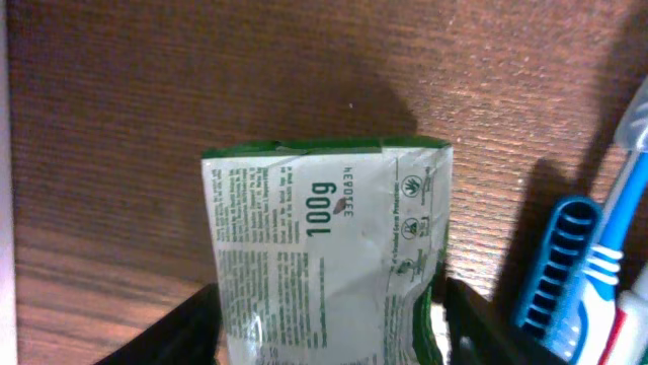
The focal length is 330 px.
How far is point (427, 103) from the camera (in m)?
0.092
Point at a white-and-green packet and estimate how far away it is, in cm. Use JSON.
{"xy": [324, 233], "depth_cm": 6.6}
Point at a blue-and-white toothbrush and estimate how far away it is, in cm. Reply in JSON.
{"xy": [613, 243], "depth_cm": 8.5}
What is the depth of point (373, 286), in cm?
6.8
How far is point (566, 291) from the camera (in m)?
0.088
